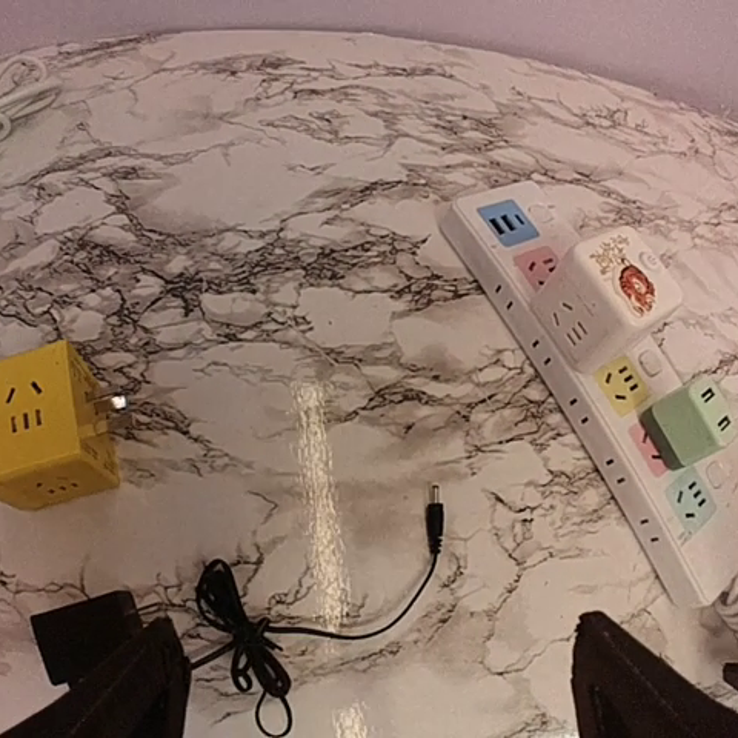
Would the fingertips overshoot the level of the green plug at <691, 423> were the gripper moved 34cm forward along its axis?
yes
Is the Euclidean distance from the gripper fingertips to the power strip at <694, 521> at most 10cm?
no
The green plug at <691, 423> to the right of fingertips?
yes
